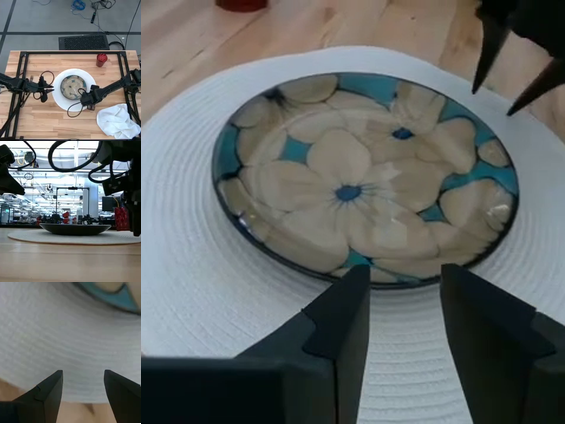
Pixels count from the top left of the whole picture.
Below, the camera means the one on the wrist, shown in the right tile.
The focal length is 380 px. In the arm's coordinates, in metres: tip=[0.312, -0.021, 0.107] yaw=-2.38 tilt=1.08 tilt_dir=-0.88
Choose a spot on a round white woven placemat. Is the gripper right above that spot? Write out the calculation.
Round white woven placemat: at (168, 236)
Going straight down, the gripper lands at: (362, 400)
Error right in the image ≈ -0.124 m
Error up in the image ≈ 0.090 m
Image right, in the arm's axes = (cos(yaw), sin(yaw)) = (cos(-2.38), sin(-2.38)) = (-0.724, -0.690)
Image up, in the arm's axes = (-sin(yaw), cos(yaw)) = (0.690, -0.724)
Move = error right × image right + error up × image up = -0.124 × (-0.724, -0.690) + 0.090 × (0.690, -0.724) = (0.152, 0.020) m
Goal = tip + move = (0.312, -0.021) + (0.152, 0.020) = (0.464, -0.001) m
Distance to move = √(0.152² + 0.020²) = 0.153 m
Lined up (within 0.02 m)? 0.153 ≥ 0.02, so no
